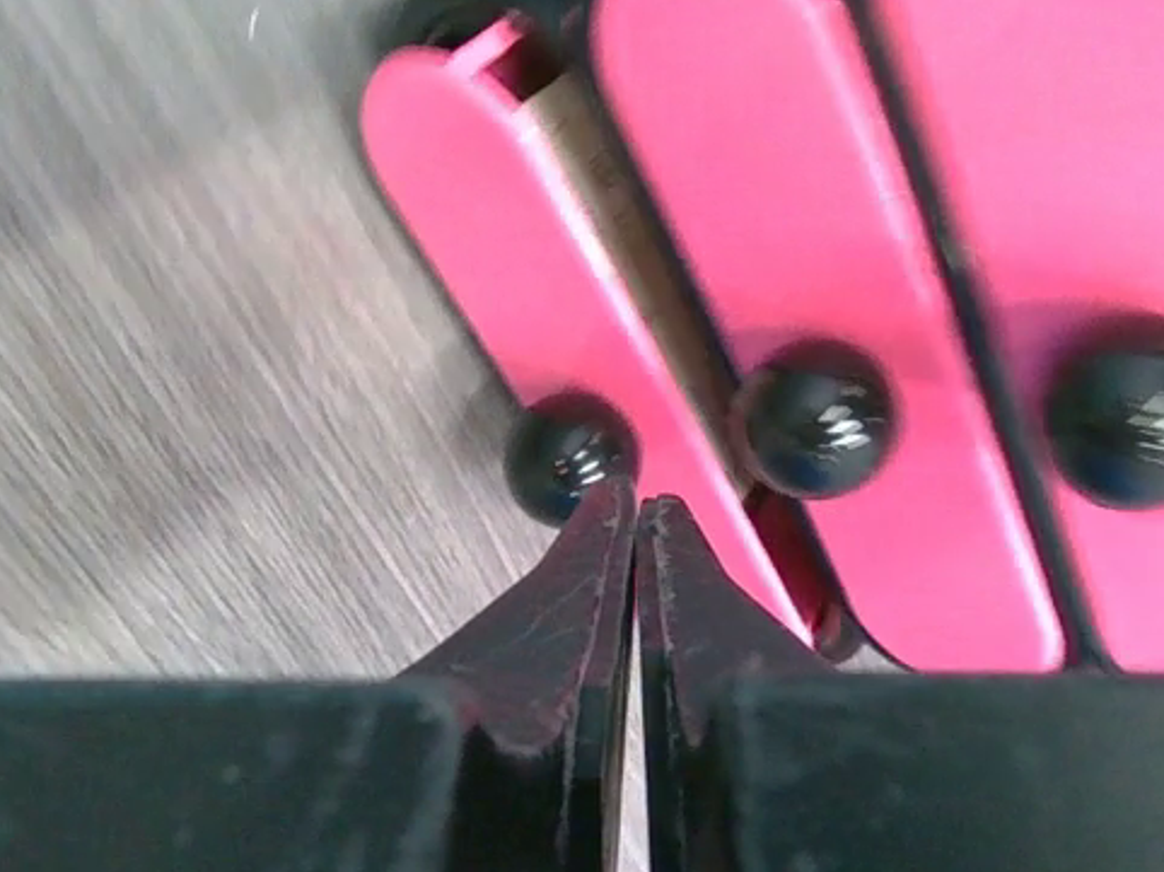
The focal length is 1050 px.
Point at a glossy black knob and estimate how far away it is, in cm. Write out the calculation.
Location: (815, 411)
Endpoints: (735, 421), (894, 421)
Apparent span = 894 - 735 = 159 px
Physical span ~ 2.9 cm
Distance from the camera = focal length * physical span / apparent span = 1050 * 2.9 / 159 = 19.2 cm
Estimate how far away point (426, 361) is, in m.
0.244
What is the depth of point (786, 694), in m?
0.035
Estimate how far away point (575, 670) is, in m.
0.084
